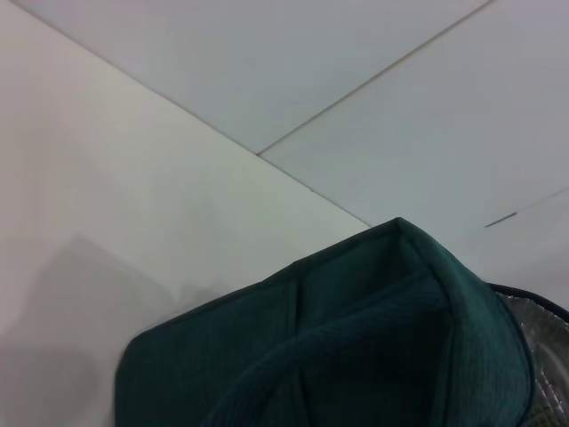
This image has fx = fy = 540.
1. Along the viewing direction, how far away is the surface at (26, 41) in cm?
Approx. 33.3 cm.
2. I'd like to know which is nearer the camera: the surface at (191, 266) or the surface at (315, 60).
The surface at (191, 266).
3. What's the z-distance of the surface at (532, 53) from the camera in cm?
Approx. 46.8 cm.
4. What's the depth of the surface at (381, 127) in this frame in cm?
Approx. 51.5 cm.
